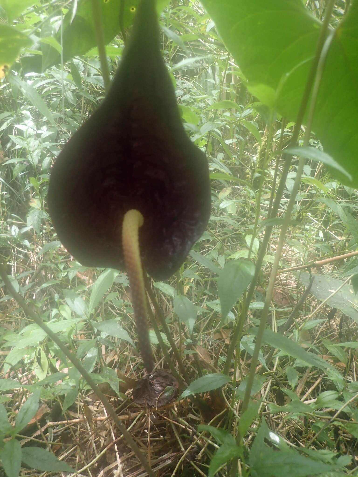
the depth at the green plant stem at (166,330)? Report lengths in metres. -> Its depth is about 0.55 m.
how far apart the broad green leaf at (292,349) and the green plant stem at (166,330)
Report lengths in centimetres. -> That's roughly 20 cm.
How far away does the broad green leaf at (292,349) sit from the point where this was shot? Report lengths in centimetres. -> About 42 cm from the camera.
